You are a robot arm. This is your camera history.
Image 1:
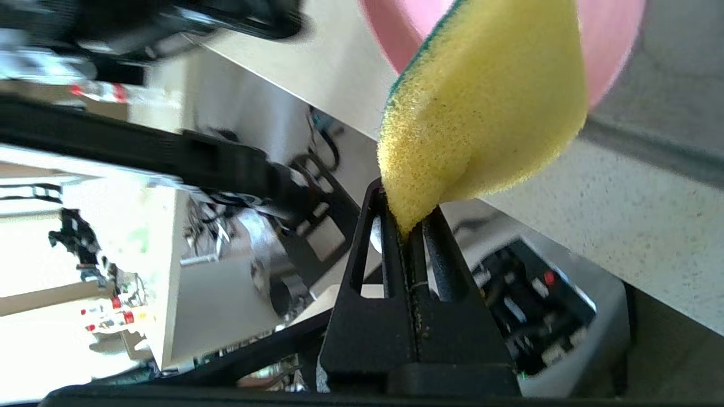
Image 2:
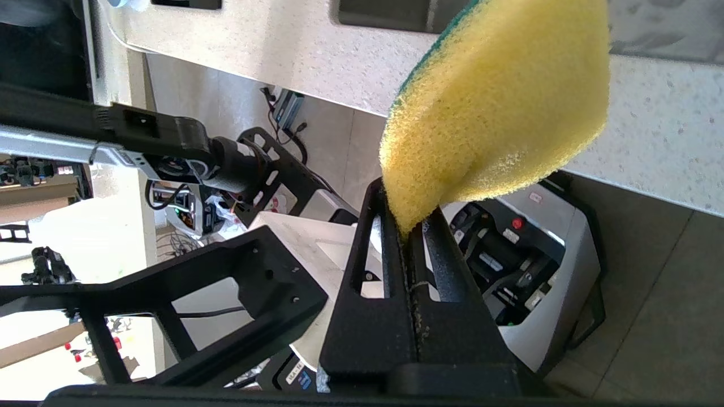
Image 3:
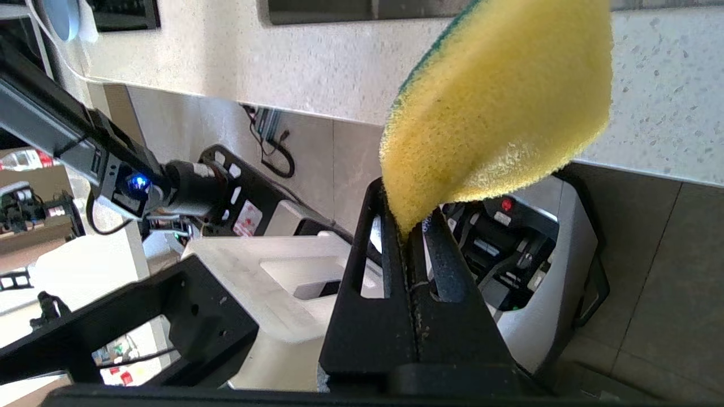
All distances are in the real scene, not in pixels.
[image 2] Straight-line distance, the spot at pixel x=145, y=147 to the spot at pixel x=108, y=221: 1169mm.
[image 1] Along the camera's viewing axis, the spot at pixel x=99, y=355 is 2828mm out.
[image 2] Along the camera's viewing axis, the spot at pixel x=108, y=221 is 1381mm out.
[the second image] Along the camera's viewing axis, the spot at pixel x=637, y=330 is 1039mm out.
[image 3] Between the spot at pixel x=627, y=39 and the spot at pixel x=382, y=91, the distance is 203mm.
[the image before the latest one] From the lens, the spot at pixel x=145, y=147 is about 454mm away.
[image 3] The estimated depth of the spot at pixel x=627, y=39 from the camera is 238mm.
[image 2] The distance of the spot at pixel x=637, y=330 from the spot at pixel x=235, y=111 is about 2157mm.
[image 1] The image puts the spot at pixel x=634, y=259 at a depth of 323mm.
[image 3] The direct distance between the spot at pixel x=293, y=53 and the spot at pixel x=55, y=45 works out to 992mm.
